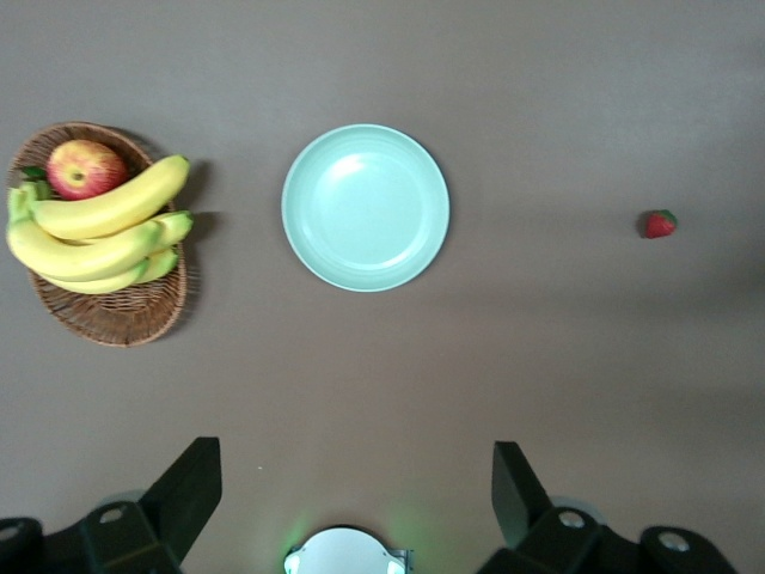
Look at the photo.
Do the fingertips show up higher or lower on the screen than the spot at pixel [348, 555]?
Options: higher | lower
higher
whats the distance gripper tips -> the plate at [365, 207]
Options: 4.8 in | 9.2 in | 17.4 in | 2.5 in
17.4 in
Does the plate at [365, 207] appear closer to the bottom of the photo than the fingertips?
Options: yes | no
no
